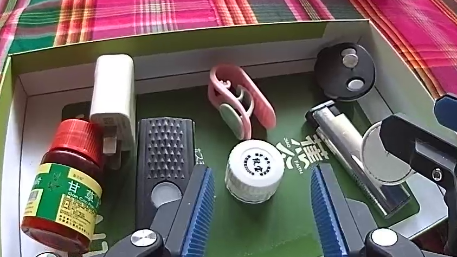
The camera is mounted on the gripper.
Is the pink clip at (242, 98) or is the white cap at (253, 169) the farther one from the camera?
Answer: the pink clip
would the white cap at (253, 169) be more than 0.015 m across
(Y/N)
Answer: Y
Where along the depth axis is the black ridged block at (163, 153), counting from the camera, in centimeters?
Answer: roughly 14.4 cm
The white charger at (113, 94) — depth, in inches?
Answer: roughly 5.8 in
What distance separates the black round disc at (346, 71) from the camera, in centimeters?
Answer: roughly 21.7 cm
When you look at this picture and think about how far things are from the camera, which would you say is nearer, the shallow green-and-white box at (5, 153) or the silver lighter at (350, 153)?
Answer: the shallow green-and-white box
